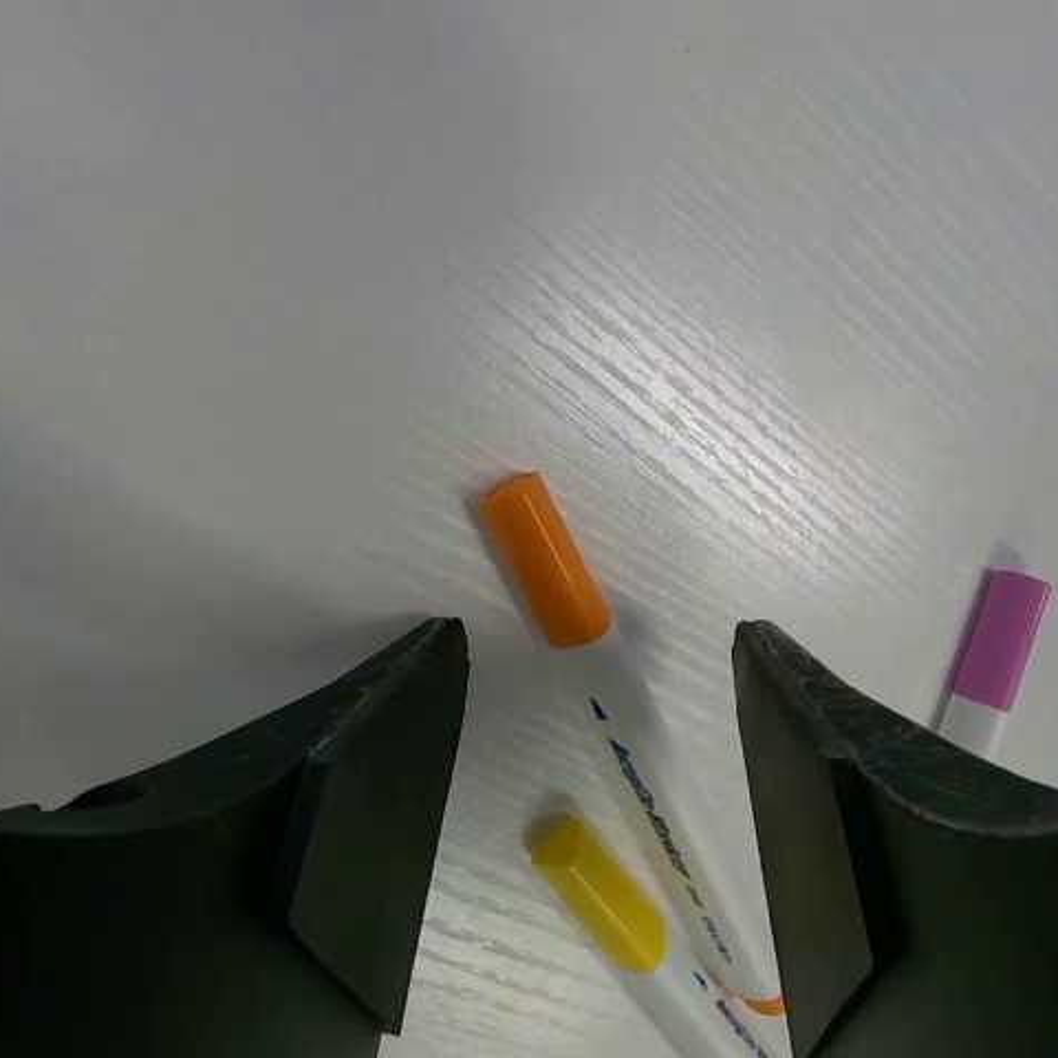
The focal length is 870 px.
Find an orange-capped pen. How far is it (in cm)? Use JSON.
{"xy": [545, 560], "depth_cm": 15.0}
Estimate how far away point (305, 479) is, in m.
0.141
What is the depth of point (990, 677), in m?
0.194
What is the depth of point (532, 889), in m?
0.164
